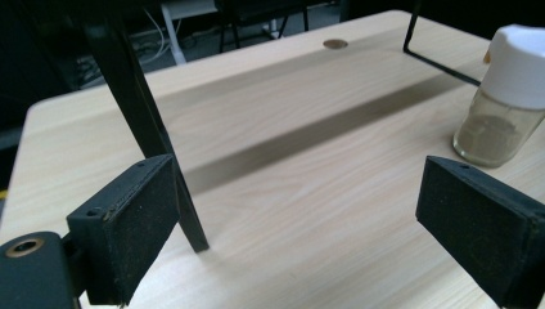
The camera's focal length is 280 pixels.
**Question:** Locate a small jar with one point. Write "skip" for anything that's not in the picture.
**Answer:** <508, 97>

